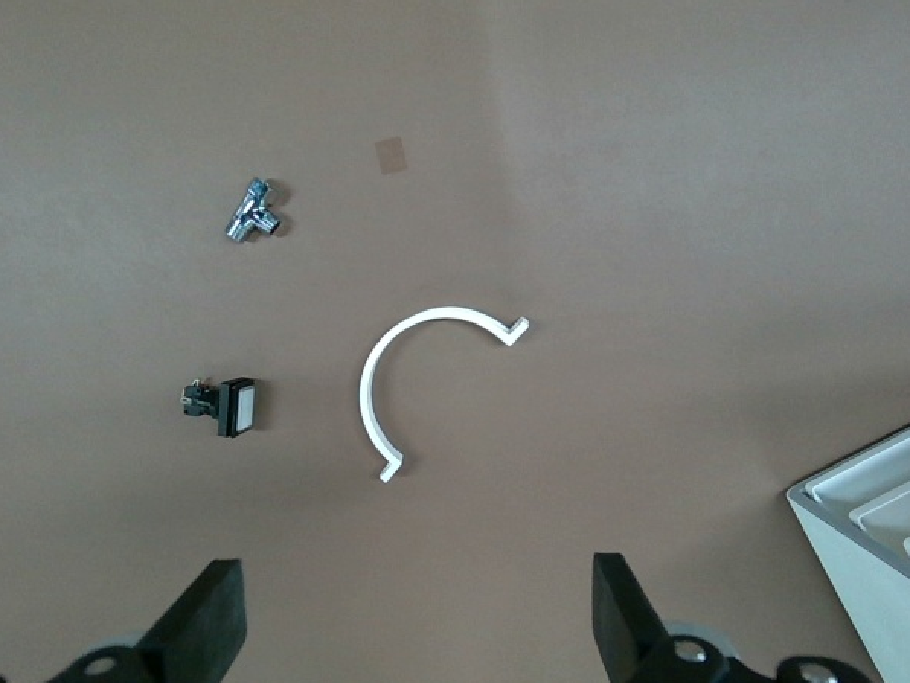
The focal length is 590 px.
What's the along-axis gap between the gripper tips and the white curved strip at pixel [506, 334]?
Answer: Approximately 370 mm
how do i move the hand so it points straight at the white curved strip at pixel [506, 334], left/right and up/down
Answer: Right: 52 mm / up: 39 mm
